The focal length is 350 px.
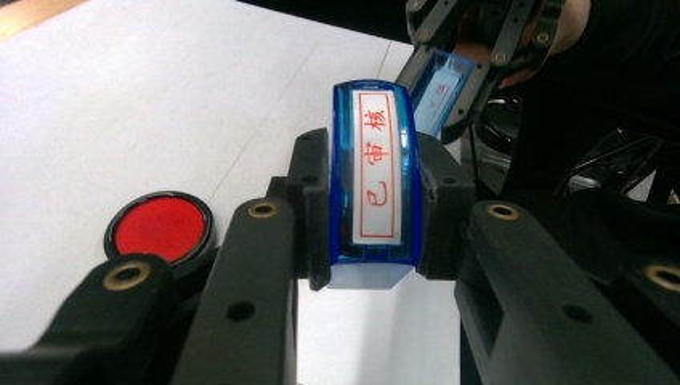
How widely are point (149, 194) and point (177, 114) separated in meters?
0.121

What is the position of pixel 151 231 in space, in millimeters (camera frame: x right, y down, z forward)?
(-127, 27, 235)

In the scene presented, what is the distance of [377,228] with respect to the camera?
0.306 ft

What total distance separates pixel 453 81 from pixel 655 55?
204 mm

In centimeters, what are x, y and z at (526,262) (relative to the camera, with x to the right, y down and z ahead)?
(3.4, 1.3, 6.3)

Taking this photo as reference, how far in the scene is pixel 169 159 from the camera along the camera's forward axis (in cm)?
29.9

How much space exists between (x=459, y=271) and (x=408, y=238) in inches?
0.61

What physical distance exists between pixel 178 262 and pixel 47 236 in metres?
0.099

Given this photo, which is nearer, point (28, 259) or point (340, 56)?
point (28, 259)

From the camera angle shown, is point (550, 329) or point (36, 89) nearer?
point (550, 329)

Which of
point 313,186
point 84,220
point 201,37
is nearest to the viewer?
point 313,186

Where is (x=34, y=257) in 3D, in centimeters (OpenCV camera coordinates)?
(-19.8, 4.3, 22.5)

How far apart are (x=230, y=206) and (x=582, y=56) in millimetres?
298

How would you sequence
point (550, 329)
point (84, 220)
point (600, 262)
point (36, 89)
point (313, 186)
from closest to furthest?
1. point (550, 329)
2. point (313, 186)
3. point (84, 220)
4. point (600, 262)
5. point (36, 89)

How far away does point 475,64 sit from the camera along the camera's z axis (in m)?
0.178

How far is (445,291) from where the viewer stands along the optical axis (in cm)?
24.8

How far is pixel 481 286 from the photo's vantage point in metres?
0.077

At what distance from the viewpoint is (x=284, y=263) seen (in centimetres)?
6.3

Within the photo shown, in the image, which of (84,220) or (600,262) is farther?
(600,262)

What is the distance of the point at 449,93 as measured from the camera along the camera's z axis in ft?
0.580

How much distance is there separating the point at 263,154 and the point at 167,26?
28.9 cm

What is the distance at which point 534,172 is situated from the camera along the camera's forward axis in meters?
0.430

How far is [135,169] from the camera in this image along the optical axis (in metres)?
0.287
